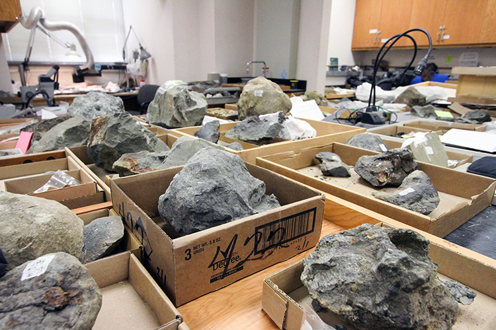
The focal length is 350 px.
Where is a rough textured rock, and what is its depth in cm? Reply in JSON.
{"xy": [212, 193], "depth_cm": 53.3}
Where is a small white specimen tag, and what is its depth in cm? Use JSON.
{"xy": [36, 267], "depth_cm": 37.6}
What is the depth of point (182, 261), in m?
0.441
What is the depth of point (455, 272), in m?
0.514
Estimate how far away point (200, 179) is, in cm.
54.0
